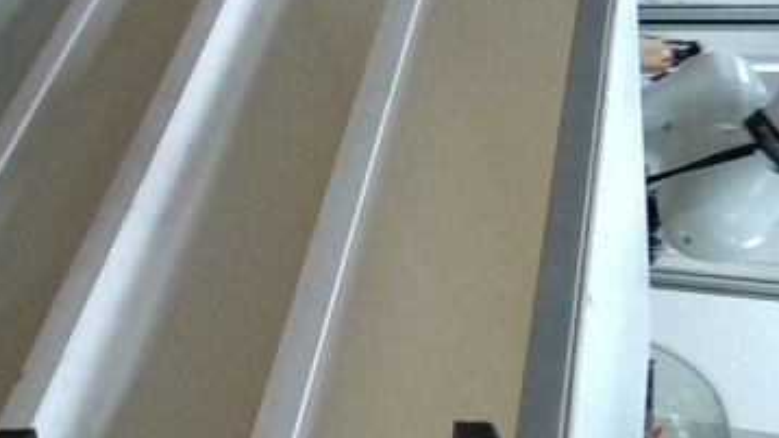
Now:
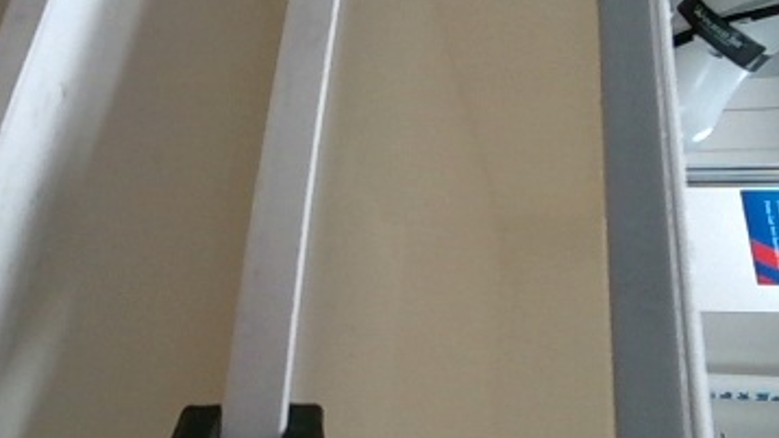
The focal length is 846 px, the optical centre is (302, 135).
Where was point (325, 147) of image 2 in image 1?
[364, 208]
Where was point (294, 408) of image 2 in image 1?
[322, 377]
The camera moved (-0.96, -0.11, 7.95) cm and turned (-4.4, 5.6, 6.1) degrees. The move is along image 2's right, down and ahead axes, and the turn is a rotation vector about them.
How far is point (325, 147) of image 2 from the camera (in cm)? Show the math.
Match in image 1: (364, 208)
Lens distortion: small
With the camera's turn undone = (364, 208) rotated by (4.4, -5.6, -6.1) degrees = (285, 140)
Disparity in x = 285 - 325 = -40 px
Pixels from centre = 285 - 302 = -17 px
Depth = (focal length · move right - pixels from centre · move ahead) / disparity = (846 · (-0.96) - (-17) · 7.95) / (-40) = (-812.16 - (-135.15)) / (-40) = -677.01 / (-40) = 16.9 cm
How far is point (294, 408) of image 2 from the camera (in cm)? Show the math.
Match in image 1: (322, 377)
Lens distortion: small
With the camera's turn undone = (322, 377) rotated by (4.4, -5.6, -6.1) degrees = (261, 309)
Disparity in y = 309 - 408 = -99 px
Pixels from centre = 309 - 135 = 174 px
Depth = (focal length · move down - pixels from centre · move ahead) / disparity = (846 · (-0.11) - 174 · 7.95) / (-99) = (-93.06 - 1383.3) / (-99) = -1476.36 / (-99) = 14.9 cm
